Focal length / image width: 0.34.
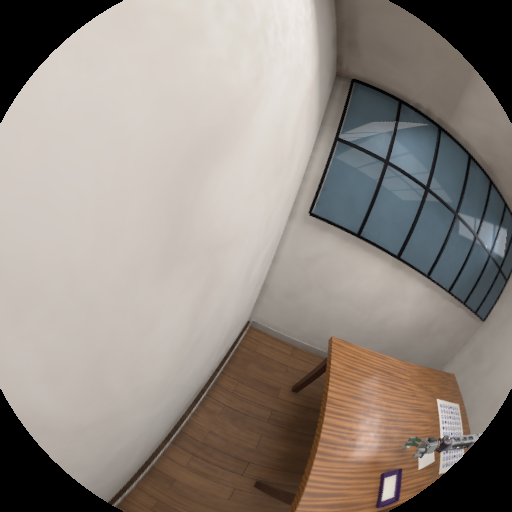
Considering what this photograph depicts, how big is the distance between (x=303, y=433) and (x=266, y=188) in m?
1.751

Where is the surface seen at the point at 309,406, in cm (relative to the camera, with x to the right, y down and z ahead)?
(48.5, 136.5, 110.3)

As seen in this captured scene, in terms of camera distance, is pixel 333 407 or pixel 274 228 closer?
pixel 333 407

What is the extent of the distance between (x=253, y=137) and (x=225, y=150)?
0.104 metres

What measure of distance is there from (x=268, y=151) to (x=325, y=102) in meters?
1.034

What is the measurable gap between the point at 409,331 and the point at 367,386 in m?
1.162

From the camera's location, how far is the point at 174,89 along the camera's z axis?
0.108 meters

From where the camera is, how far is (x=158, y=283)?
245 millimetres

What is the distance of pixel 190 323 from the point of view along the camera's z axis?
1.395 ft

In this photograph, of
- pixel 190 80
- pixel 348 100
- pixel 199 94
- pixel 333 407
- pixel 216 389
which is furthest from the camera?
pixel 216 389

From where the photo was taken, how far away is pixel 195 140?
18.5 centimetres

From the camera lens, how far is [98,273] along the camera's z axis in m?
0.132

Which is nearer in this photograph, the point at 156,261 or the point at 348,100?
the point at 156,261

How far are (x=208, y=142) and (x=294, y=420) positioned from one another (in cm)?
176.6

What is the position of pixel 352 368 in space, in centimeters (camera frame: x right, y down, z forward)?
(59.3, 69.1, 79.4)

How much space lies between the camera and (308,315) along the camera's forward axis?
5.298ft

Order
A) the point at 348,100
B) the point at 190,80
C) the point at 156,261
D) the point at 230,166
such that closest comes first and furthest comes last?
the point at 190,80, the point at 156,261, the point at 230,166, the point at 348,100

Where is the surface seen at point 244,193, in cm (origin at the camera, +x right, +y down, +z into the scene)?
(-2.8, -15.4, 40.9)

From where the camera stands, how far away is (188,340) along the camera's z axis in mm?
455

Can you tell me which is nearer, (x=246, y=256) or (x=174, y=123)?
(x=174, y=123)

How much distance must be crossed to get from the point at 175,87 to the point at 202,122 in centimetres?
7.0

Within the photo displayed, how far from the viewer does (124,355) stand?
200 mm

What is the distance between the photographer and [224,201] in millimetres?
338
